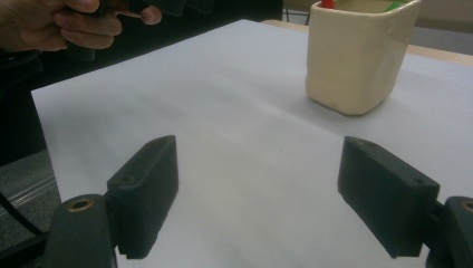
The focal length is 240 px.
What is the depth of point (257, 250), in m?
0.174
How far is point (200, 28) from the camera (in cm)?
83.1
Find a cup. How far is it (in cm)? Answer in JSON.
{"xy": [360, 34], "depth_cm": 21.8}
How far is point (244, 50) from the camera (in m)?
0.467
